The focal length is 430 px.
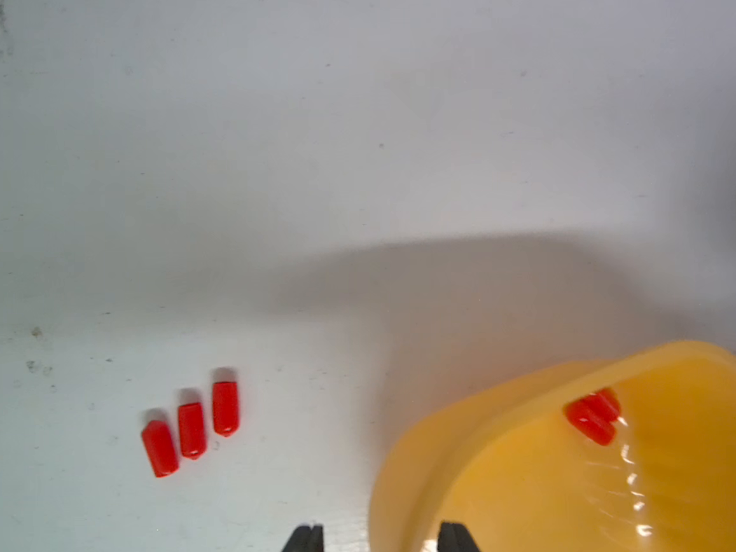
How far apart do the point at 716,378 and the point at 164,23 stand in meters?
0.283

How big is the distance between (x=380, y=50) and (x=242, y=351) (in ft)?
0.503

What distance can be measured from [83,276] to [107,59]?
0.319ft

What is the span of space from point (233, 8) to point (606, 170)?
19.8 cm

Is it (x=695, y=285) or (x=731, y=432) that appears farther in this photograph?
(x=695, y=285)

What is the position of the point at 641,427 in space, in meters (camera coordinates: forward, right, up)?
(0.197, 0.132, -0.068)

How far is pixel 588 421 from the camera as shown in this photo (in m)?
0.198

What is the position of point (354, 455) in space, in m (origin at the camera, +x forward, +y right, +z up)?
(0.203, -0.007, -0.082)

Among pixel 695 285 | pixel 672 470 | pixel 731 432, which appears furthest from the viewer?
pixel 695 285

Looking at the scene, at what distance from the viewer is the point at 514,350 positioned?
8.16 inches

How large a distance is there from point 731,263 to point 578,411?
0.358 feet

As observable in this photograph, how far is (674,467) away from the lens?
18.9cm

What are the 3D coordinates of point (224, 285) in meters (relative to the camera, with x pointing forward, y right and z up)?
(0.208, -0.068, -0.005)

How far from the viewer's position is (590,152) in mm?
215

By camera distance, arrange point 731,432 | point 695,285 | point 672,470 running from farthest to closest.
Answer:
point 695,285 > point 672,470 > point 731,432

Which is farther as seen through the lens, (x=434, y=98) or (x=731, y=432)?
(x=434, y=98)

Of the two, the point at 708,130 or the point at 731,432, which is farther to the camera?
the point at 708,130

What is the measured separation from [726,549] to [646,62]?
0.220 metres

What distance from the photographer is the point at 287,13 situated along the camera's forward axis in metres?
0.218

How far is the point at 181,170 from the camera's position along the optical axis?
0.693 feet

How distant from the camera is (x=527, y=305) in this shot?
209mm

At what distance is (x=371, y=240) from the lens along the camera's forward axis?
21.0 cm

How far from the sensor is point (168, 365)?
0.205m
